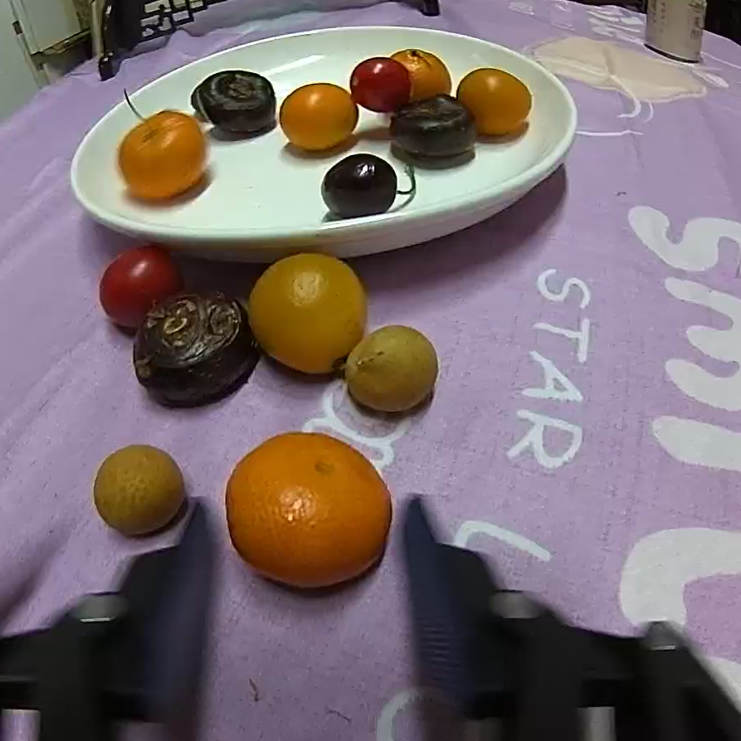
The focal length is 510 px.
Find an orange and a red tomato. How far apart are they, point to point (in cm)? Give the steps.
Orange: at (304, 499), depth ≈ 10.5 cm
Red tomato: at (138, 279), depth ≈ 16.9 cm
Gap across the image ≈ 8.4 cm
Depth gap = 16.9 − 10.5 = 6.4 cm
Distance = √(gap across the image² + depth gap²) = √(8.4² + 6.4²) = 10.6 cm
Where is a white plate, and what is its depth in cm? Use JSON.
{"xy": [258, 207], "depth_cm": 21.3}
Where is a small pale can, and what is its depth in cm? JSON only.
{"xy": [669, 31], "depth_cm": 31.9}
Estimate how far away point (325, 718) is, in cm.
9.7
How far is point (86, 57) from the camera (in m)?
1.275
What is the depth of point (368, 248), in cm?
16.6
